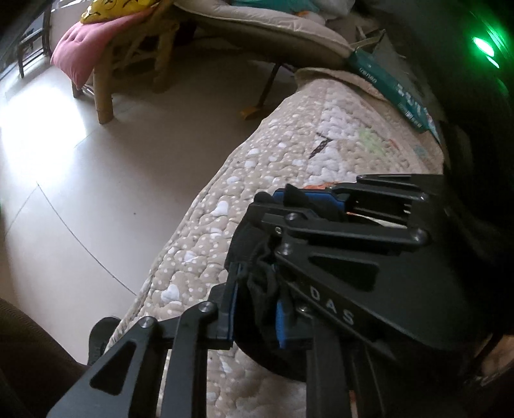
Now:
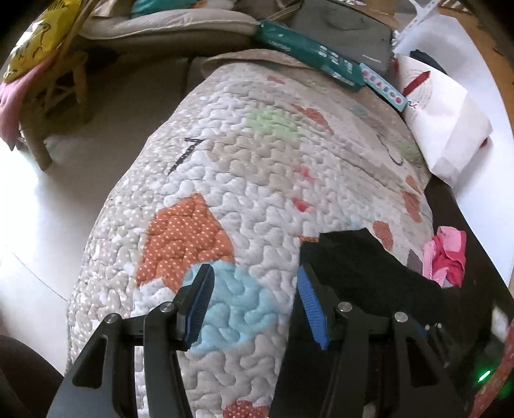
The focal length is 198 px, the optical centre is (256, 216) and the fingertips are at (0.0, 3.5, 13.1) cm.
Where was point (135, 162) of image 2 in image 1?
[258, 137]
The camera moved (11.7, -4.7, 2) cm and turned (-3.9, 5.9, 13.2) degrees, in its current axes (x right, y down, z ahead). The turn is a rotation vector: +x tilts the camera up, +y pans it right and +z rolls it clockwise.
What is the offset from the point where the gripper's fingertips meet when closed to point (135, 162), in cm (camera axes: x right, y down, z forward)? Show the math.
In image 1: (258, 137)
Lens distortion: too large to triangulate
Estimated depth ≈ 22.9 cm
Right of the camera ≈ -16.7 cm
Down from the camera ≈ -7.5 cm
From the fingertips = (right, down, depth) − fingertips = (-16.7, -7.5, 22.9) − (0.0, 3.5, 13.1) = (-16.7, -11.0, 9.8) cm
Would closing now pinch that exact spot? no
